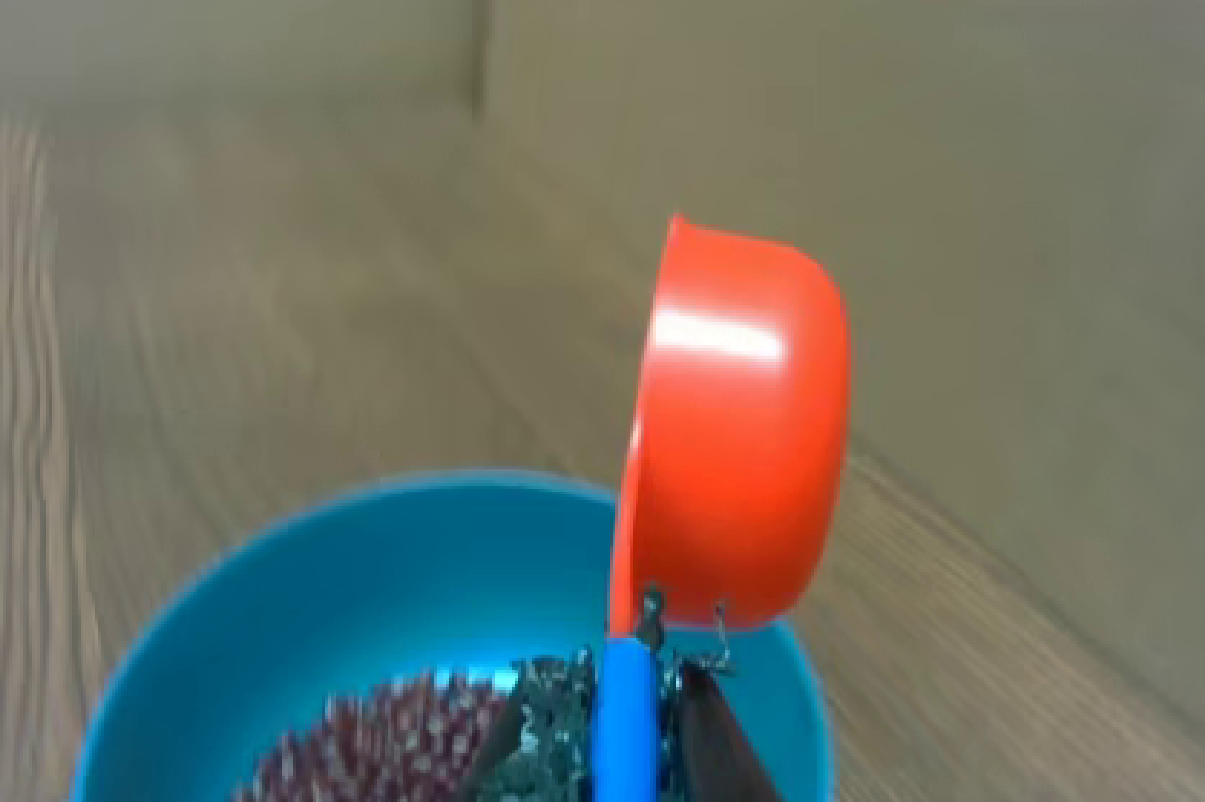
Hey, how wide's the orange scoop in inches?
=> 1.1
Please, the length of the orange scoop in inches?
=> 2.2
For the log: distance between the orange scoop at (743,389) and the bowl at (435,576) in inches?
=> 7.7
Between the bowl and the orange scoop, which is nearer the lens?
=> orange scoop
